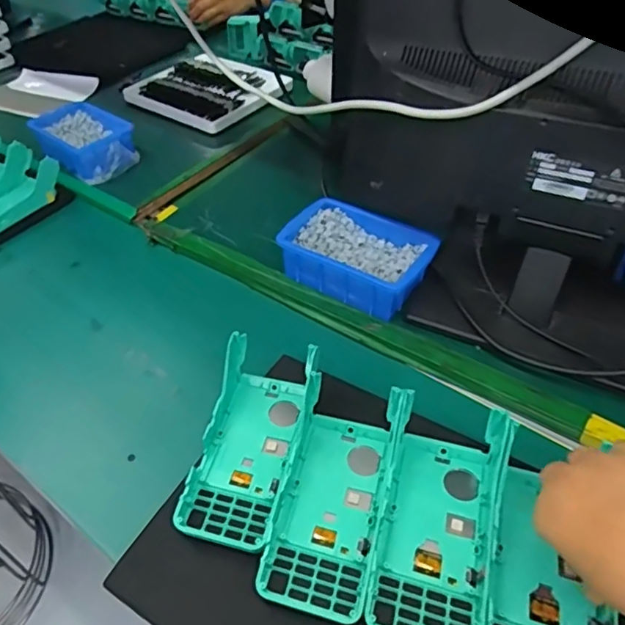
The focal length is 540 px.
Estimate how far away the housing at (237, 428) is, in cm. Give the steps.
Edge pixels: (311, 345), (245, 551)
Real size ≈ 17.5 cm
Apparent size = √((311 - 245)² + (551 - 345)²) = 216 px
Distance from the camera = focal length × real size / apparent size = 540 × 17.5 / 216 = 43.8 cm
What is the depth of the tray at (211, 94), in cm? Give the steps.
Edge pixels: (123, 95), (280, 89)
Real size ≈ 27.0 cm
Apparent size = √((280 - 123)² + (95 - 89)²) = 157 px
Distance from the camera = focal length × real size / apparent size = 540 × 27.0 / 157 = 92.9 cm
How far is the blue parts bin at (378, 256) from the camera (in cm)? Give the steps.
Edge pixels: (288, 223), (419, 282)
Real size ≈ 15.4 cm
Apparent size = √((419 - 288)² + (282 - 223)²) = 144 px
Distance from the camera = focal length × real size / apparent size = 540 × 15.4 / 144 = 57.8 cm
